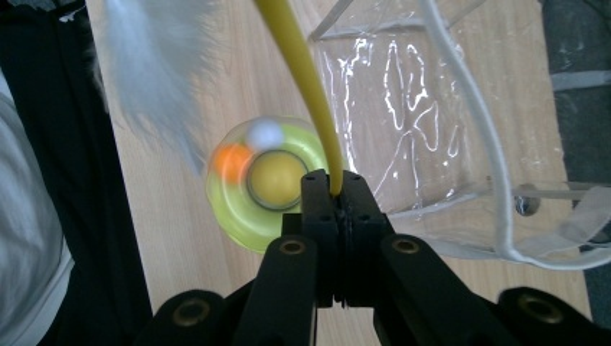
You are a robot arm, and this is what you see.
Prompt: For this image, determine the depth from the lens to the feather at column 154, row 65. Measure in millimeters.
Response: Estimated at 326 millimetres.

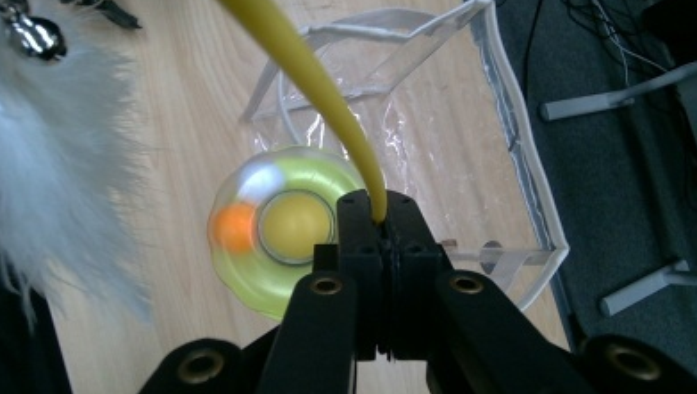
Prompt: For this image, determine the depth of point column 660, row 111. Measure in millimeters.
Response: Estimated at 1819 millimetres.

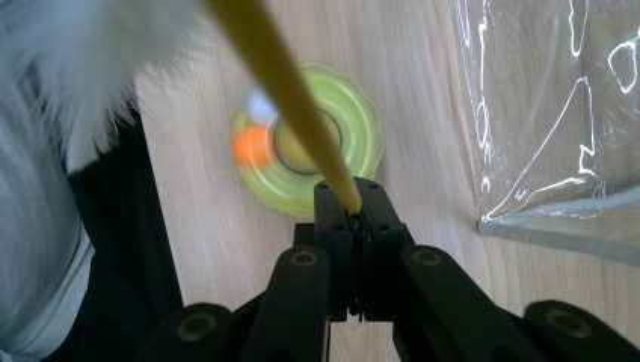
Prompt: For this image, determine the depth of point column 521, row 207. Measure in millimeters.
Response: Estimated at 259 millimetres.

